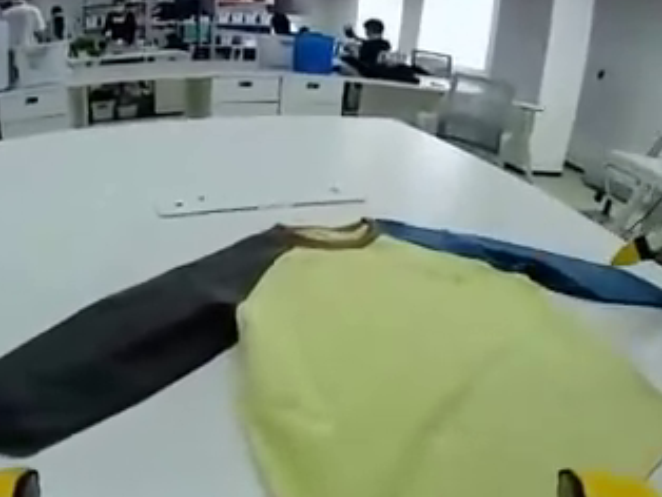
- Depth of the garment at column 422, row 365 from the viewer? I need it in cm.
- Roughly 33 cm.
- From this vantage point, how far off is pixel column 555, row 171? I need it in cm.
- Roughly 454 cm.
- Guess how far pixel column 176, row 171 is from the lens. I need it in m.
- Roughly 0.69 m.
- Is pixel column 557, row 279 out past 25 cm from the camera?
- Yep.
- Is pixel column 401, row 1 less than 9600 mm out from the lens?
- Yep.
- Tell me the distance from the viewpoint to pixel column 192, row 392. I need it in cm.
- Roughly 28 cm.
